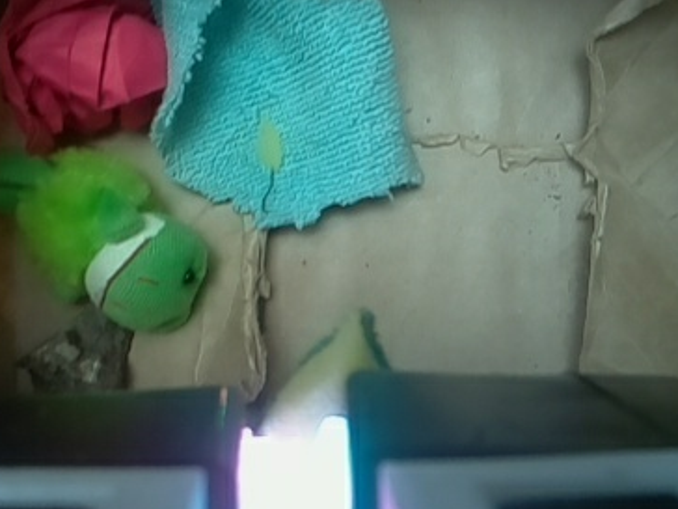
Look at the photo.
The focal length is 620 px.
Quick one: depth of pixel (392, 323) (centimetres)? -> 20.1
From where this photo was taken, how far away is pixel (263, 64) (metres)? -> 0.179
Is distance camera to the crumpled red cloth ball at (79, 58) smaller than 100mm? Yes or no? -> No
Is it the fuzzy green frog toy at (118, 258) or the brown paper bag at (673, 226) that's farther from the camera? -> brown paper bag
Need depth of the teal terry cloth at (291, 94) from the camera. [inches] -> 7.1
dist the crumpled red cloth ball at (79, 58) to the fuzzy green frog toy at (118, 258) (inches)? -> 2.2
